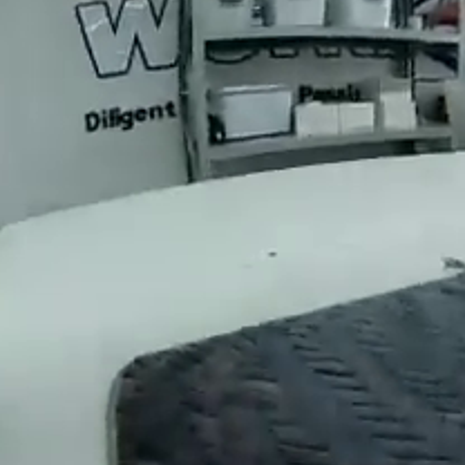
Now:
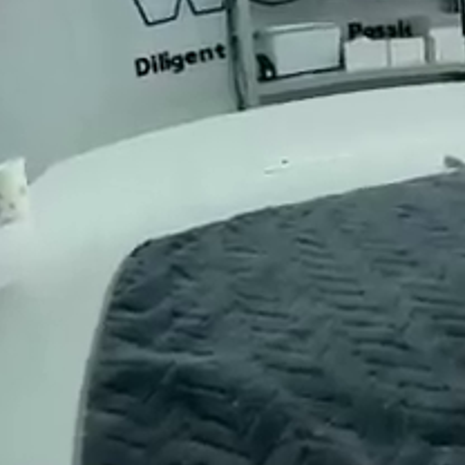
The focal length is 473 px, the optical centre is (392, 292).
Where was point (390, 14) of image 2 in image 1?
[340, 77]
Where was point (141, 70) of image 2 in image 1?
[91, 125]
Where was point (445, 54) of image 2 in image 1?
[394, 120]
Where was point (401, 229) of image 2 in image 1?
[430, 351]
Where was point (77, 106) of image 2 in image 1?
[26, 159]
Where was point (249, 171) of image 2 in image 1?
[233, 263]
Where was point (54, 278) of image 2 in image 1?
[33, 393]
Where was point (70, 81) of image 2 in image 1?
[20, 132]
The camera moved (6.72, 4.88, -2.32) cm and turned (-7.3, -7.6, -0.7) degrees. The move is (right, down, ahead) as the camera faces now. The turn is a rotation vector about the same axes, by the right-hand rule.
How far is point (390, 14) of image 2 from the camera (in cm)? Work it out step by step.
In image 1: (340, 77)
Lens distortion: too large to triangulate
Depth by eye ≈ 266.7 cm
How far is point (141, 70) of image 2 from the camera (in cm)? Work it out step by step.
In image 1: (91, 125)
Lens distortion: too large to triangulate
Depth by eye ≈ 219.8 cm
